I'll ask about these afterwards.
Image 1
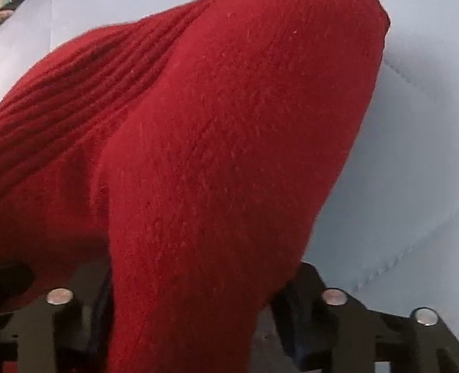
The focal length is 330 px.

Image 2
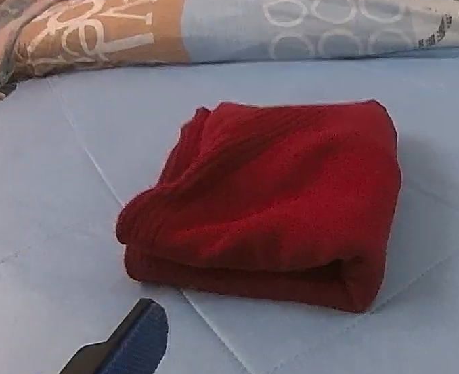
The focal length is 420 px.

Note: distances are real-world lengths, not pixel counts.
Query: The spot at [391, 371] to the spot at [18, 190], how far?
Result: Roughly 49.6 cm
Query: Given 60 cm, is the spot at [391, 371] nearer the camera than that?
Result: Yes
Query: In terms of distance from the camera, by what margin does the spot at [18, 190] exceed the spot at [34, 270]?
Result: Roughly 15.1 cm
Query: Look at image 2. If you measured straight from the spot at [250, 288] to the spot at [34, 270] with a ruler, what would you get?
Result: Roughly 21.7 cm
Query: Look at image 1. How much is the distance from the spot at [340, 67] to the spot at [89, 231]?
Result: Roughly 11.7 cm
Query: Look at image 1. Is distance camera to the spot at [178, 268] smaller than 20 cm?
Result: Yes
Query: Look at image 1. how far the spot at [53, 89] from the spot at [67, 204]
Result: Roughly 5.5 cm
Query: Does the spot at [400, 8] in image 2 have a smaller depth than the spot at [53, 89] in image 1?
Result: No
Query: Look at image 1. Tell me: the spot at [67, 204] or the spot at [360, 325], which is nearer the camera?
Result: The spot at [360, 325]
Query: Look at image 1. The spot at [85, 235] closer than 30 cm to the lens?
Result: Yes
